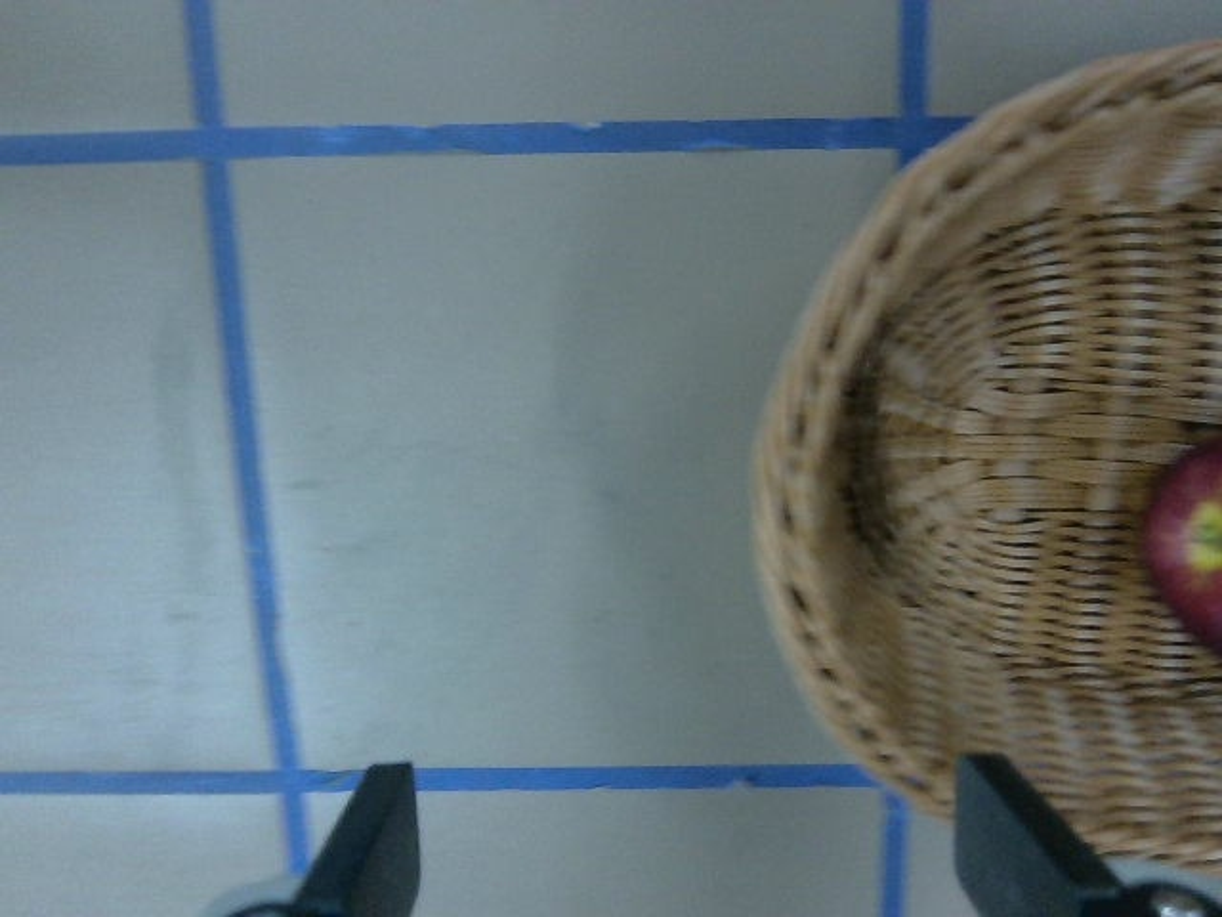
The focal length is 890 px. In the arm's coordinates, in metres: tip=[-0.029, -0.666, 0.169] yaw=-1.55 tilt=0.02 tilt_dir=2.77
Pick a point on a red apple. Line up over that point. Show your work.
Red apple: at (1186, 511)
Spot straight below the gripper: (652, 556)
Offset right in the picture ≈ 0.180 m
Offset up in the picture ≈ 0.017 m
Picture right, in the arm's axes = (cos(yaw), sin(yaw)) = (cos(-1.55), sin(-1.55)) = (0.021, -1.000)
Picture up, in the arm's axes = (-sin(yaw), cos(yaw)) = (1.000, 0.021)
Move = offset right × picture right + offset up × picture up = 0.180 × (0.021, -1.000) + 0.017 × (1.000, 0.021) = (0.021, -0.180) m
Goal = tip + move = (-0.029, -0.666) + (0.021, -0.180) = (-0.008, -0.846) m
Length of the move = √(0.021² + (-0.180)²) = 0.181 m
Lined up already (within 0.02 m)? 0.181 ≥ 0.02, so no
